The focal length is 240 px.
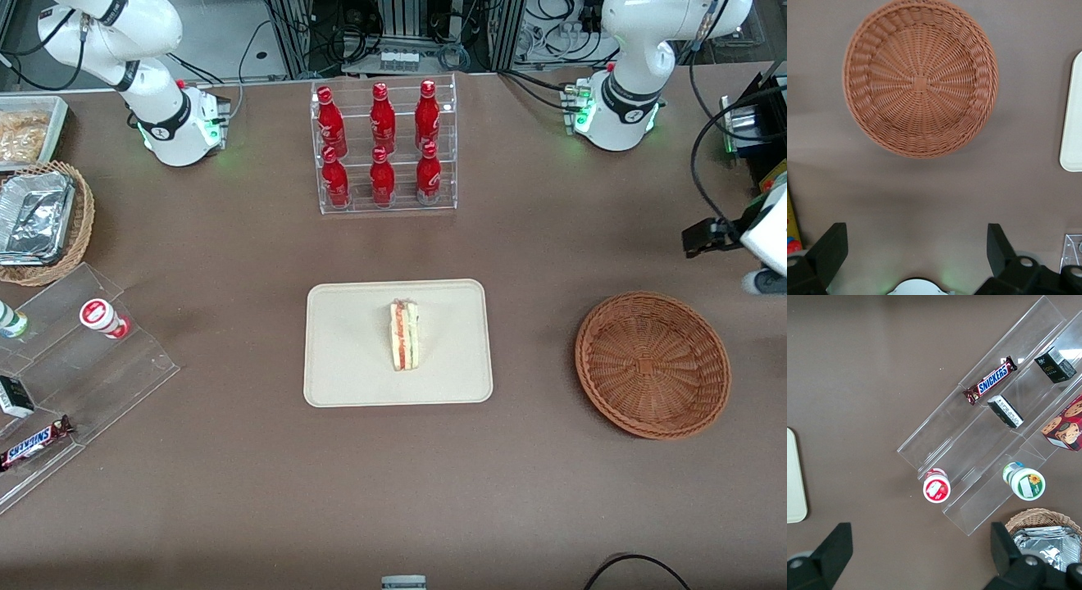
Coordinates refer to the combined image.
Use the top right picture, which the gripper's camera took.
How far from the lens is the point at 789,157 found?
564 millimetres

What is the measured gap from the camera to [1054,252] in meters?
0.624

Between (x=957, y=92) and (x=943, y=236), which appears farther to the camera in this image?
(x=943, y=236)

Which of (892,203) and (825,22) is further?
(892,203)

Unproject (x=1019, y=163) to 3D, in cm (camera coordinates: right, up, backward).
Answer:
(19.7, -3.8, -54.8)

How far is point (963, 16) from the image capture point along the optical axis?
0.411 meters

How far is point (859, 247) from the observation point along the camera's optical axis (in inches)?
25.25

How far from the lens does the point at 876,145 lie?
21.51 inches

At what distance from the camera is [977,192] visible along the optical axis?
22.66 inches

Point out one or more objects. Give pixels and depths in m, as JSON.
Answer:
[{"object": "bare basket", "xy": [862, 61], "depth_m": 0.466}]

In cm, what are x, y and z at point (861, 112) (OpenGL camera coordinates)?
(-14.7, 7.1, -48.4)

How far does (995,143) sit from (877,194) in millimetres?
308

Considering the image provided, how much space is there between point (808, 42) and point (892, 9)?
0.196 m

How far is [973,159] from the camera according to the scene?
0.549 metres

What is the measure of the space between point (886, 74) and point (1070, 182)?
486 mm

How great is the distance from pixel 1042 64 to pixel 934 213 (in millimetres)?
417

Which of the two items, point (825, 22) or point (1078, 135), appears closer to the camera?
point (825, 22)

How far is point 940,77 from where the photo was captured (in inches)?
19.09
